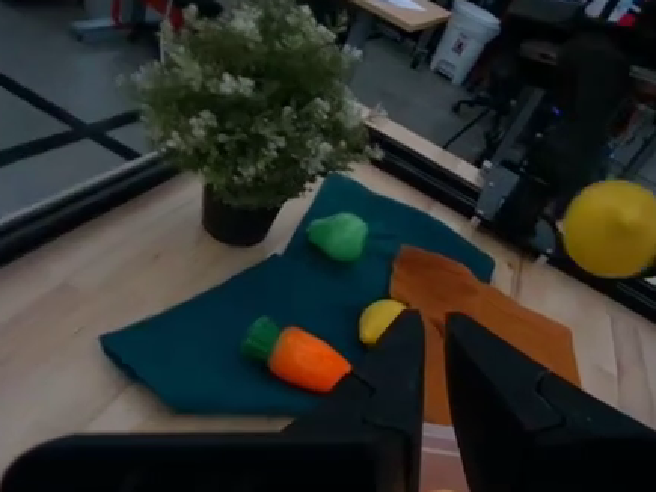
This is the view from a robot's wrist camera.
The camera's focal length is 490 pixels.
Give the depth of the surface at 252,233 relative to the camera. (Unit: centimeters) About 47.5 centimeters
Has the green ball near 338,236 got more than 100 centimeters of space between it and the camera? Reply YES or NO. NO
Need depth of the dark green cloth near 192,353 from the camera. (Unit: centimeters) About 36.0 centimeters
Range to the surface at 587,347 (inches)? About 20.9 inches
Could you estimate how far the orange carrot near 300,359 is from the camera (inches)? About 14.0 inches
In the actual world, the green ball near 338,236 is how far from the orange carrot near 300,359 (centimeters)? About 16.0 centimeters
